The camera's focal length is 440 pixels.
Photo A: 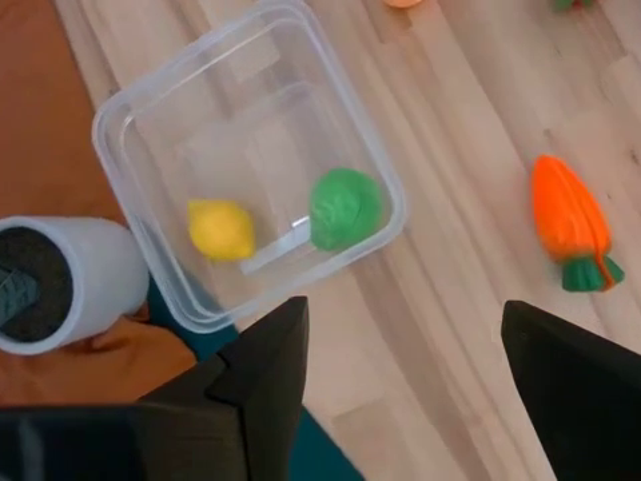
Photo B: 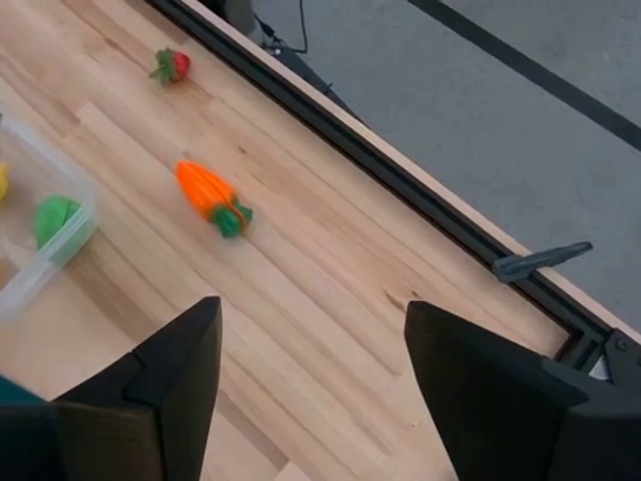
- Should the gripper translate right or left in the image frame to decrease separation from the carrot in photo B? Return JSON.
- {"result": "left"}
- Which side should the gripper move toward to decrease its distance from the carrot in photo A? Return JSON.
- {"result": "right"}
